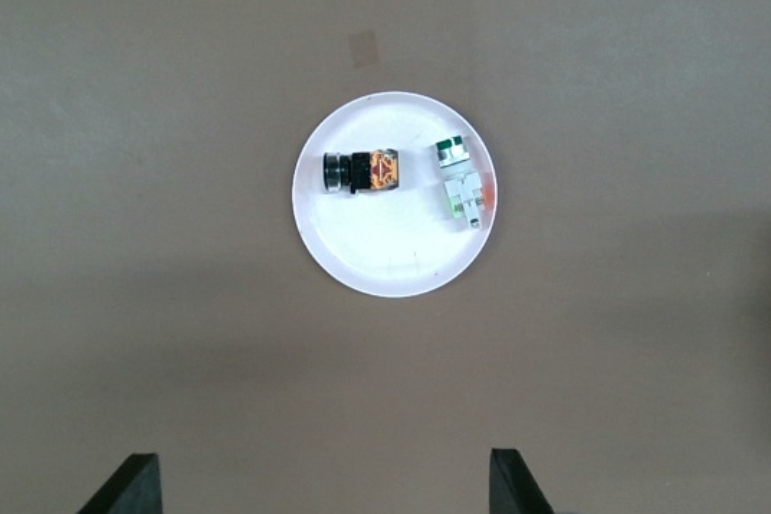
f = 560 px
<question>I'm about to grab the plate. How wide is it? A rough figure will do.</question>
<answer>18 cm</answer>
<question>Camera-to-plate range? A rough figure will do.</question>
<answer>52 cm</answer>
